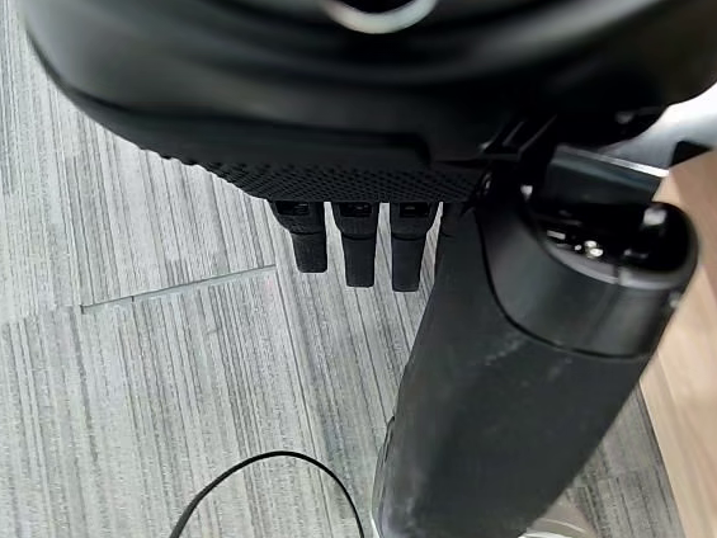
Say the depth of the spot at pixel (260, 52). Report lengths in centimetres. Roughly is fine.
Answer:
5 centimetres
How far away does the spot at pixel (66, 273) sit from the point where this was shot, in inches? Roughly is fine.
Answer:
24 inches
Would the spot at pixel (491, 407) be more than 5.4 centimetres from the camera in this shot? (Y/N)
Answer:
Y
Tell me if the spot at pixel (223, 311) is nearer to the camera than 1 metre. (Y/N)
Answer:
Y
